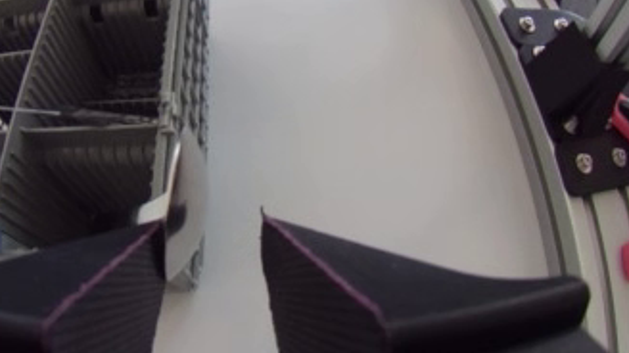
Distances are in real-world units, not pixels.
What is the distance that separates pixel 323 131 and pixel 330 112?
0.055 ft

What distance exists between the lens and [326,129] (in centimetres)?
30.7

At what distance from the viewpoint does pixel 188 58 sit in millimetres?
213

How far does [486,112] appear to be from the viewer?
1.065 ft

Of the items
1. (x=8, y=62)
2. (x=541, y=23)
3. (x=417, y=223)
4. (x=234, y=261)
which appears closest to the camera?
(x=8, y=62)

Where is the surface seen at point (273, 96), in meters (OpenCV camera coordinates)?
(-0.030, -0.058, 0.314)

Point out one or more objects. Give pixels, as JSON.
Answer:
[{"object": "silver utensil", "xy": [181, 208]}]

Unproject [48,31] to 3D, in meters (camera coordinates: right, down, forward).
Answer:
(-0.138, -0.075, 0.189)

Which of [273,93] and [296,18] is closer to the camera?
[273,93]

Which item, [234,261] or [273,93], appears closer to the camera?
[234,261]

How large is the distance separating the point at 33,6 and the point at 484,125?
0.33 meters

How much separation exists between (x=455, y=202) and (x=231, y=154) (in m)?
0.16

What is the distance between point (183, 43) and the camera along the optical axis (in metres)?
0.20

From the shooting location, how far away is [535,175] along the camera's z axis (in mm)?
293

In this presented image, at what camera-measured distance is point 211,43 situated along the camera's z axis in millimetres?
331

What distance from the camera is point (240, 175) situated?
0.944ft

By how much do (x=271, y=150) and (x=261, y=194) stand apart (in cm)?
3.3

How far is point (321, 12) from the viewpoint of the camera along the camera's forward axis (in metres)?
0.35
